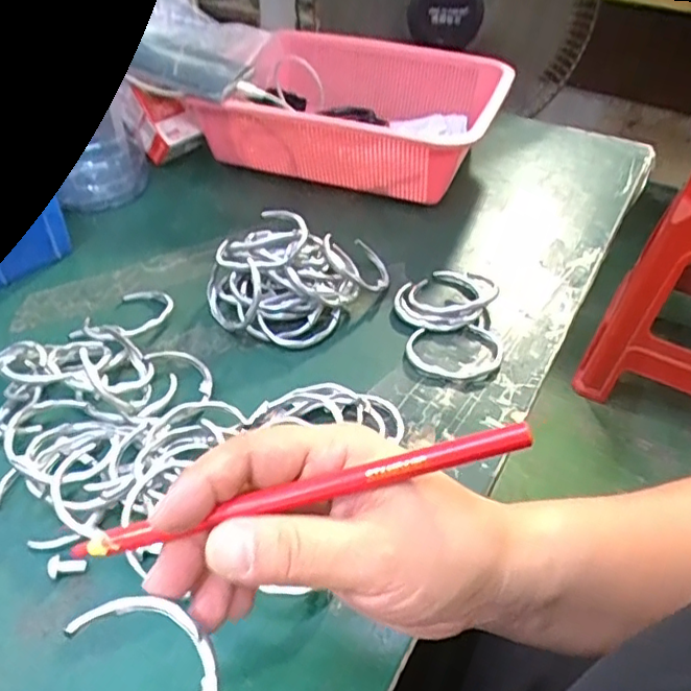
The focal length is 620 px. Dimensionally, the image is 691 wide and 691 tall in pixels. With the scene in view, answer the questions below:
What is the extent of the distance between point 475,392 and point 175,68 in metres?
0.389

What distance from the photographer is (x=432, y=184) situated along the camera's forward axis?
0.547 m

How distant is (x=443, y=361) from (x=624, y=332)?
1045 mm

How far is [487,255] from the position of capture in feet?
1.751

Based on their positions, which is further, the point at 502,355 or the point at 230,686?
the point at 502,355

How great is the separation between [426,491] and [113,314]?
0.332 meters

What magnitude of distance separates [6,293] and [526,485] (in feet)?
3.153

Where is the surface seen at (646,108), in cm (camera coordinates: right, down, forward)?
(83.5, -65.9, 173.1)

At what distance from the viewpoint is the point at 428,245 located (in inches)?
21.38

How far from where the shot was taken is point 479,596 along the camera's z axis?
0.215 m

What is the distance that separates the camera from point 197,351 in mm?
438

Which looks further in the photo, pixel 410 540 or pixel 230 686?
pixel 230 686

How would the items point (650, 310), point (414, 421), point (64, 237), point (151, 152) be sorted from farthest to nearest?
point (650, 310) → point (151, 152) → point (64, 237) → point (414, 421)

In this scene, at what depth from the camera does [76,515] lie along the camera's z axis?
329mm

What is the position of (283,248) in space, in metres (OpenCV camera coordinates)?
(-0.044, -0.069, 0.445)

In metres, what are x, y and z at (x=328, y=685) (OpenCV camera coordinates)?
(-0.008, 0.153, 0.281)

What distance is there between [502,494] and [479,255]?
717 mm

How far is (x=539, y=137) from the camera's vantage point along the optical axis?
66.5 cm

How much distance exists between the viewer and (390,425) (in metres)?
0.390

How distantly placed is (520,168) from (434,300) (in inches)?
8.64

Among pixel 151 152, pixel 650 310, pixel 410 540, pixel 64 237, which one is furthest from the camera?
pixel 650 310

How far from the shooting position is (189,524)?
208 millimetres

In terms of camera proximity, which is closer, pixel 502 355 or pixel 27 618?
pixel 27 618
